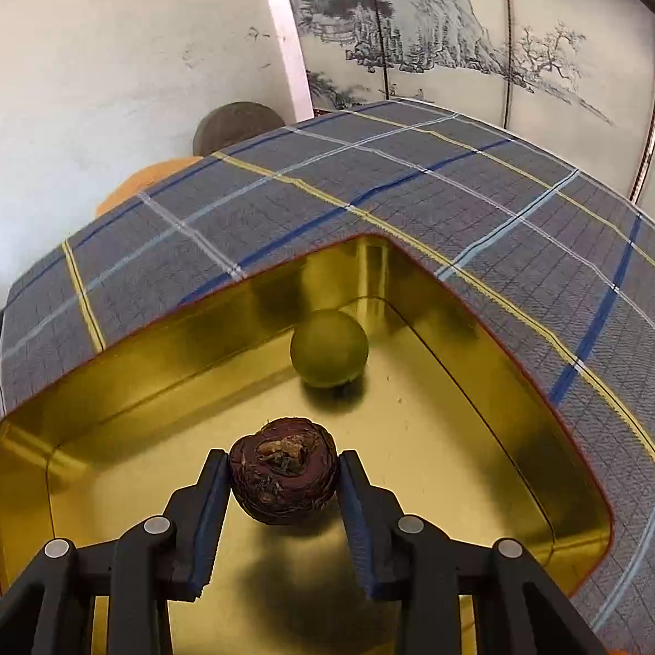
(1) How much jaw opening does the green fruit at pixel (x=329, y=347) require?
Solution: 1.4 inches.
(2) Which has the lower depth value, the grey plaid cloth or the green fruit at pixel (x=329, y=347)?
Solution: The green fruit.
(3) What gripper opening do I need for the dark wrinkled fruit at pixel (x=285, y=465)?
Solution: 1.3 inches.
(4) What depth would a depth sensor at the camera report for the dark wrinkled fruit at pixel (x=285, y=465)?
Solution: 3.9 inches.
